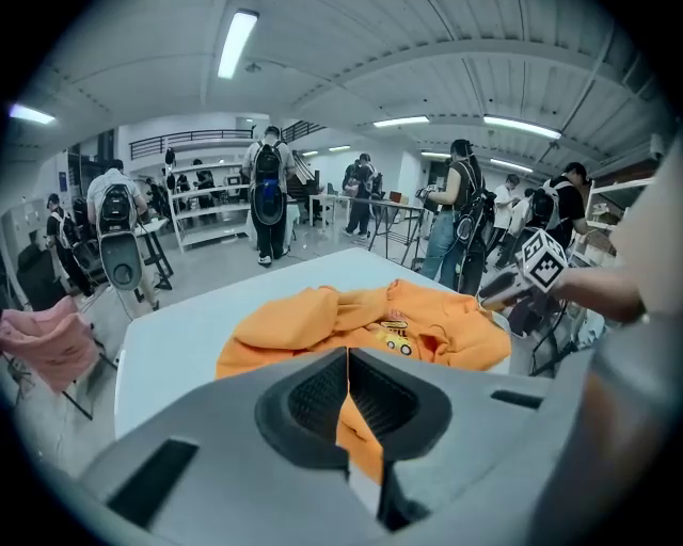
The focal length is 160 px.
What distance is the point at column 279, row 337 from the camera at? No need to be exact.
18 centimeters.
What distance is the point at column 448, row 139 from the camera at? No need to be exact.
336 centimeters.
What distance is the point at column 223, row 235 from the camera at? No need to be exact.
255 centimeters.
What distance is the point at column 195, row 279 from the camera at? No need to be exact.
157 centimeters.
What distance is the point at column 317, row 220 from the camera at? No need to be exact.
408 centimeters.
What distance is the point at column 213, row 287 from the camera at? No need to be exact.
152 centimeters.
